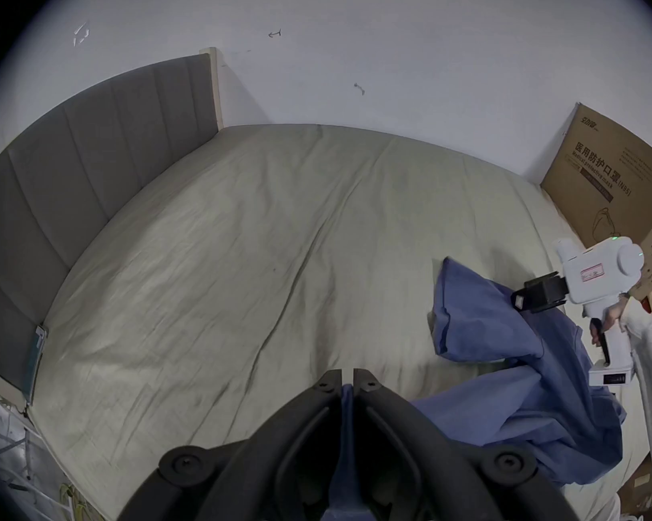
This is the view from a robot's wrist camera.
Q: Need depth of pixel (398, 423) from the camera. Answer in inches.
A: About 2.3 inches.
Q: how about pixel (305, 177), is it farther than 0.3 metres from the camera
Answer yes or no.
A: Yes.
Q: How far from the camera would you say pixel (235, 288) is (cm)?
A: About 28.6 centimetres.
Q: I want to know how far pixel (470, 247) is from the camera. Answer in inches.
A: About 14.1 inches.
